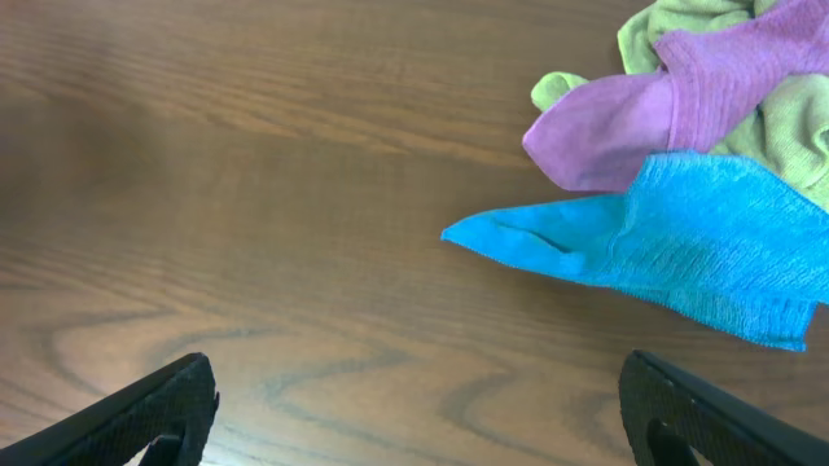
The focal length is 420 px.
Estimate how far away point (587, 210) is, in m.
0.35
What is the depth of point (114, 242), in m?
0.36
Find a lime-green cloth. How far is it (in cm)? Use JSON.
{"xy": [781, 136], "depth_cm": 33.0}
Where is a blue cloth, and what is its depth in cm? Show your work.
Position in the image: (706, 241)
Edges: (627, 293), (670, 156)
Apparent size = sqrt((670 - 627)^2 + (293 - 156)^2) = 144 px
True size ≈ 11.1 cm
Distance = focal length * true size / apparent size = 420 * 11.1 / 144 = 32.4 cm
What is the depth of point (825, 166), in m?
0.31
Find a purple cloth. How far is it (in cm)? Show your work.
Position in the image: (626, 117)
Edges: (658, 43), (716, 141)
Apparent size = sqrt((716 - 658)^2 + (141 - 43)^2) = 114 px
True size ≈ 9.9 cm
Distance = focal length * true size / apparent size = 420 * 9.9 / 114 = 36.5 cm
